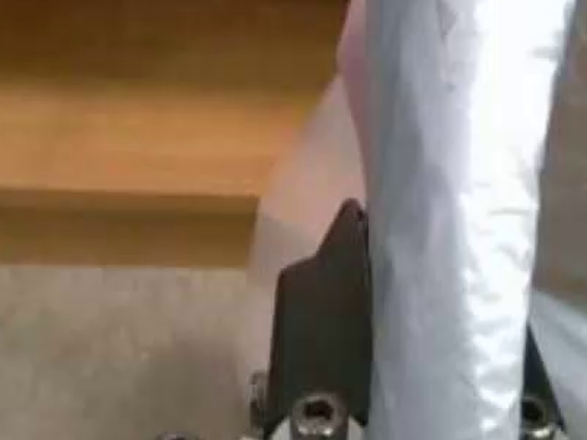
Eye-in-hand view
Camera distance of point <111, 300> in inches? Roughly is fine. Digits only.
20
In this picture, how far from the camera is point <300, 64> in inches? Roughly is fine. Digits only.
22
Is point <130, 251> less than 10 inches out from the lens?
no
Estimate the distance between the camera and point <210, 351>. (Unit: inches) Roughly is fine. Digits only.
19
How far away does point <93, 313> sit from the point where this was shot in inches? Roughly is fine. Digits only.
20
Estimate how far point <111, 300> lies from point <182, 378> in the physical scene. (Unit: inches) Roughly is fine. Digits only.
3
Please tell me the depth of point <182, 378> as seen from the camera. (Unit: inches) Roughly is fine. Digits only.
19
